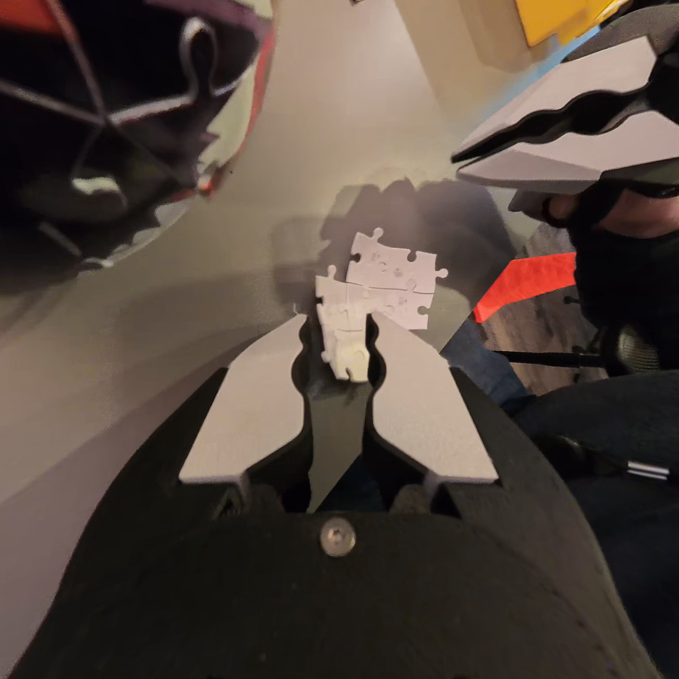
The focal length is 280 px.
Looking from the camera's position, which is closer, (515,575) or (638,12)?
(515,575)

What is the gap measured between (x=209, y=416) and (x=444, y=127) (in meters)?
0.25

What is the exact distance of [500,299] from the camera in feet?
4.49

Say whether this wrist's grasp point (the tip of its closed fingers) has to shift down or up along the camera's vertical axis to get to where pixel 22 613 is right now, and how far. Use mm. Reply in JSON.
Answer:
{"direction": "down", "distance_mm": 101}

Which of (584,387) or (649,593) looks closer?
(649,593)

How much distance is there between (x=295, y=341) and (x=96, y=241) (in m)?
0.06

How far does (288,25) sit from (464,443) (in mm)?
207

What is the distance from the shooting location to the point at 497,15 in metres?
0.27

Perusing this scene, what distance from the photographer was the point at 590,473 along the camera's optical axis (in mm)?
173

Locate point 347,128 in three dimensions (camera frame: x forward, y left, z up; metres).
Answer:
(0.164, -0.005, 0.121)

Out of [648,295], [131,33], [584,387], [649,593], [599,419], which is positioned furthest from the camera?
[648,295]

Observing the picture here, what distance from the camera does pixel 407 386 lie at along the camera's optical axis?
0.282 ft

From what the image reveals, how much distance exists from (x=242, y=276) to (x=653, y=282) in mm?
319

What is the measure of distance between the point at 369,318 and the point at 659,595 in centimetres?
18.2

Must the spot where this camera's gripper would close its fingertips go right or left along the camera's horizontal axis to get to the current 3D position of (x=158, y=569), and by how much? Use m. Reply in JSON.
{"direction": "left", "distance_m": 0.029}

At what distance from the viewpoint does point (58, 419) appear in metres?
0.10

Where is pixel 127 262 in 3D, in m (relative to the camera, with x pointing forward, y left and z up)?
(0.111, 0.083, 0.030)

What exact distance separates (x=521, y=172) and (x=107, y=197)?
0.16 m

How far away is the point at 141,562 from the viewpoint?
49 millimetres

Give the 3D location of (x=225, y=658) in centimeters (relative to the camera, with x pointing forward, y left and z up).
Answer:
(3.7, 1.5, -4.2)

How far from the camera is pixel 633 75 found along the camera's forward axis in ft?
0.43

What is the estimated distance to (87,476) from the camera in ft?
0.34

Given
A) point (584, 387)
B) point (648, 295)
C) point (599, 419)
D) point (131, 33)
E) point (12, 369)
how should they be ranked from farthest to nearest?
point (648, 295), point (584, 387), point (599, 419), point (12, 369), point (131, 33)

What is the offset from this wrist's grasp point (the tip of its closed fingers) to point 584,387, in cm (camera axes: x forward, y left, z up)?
(7.5, -18.7, -4.7)

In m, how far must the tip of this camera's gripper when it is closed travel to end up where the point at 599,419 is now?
0.19

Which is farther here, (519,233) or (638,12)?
(519,233)

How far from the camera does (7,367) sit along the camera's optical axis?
94 millimetres
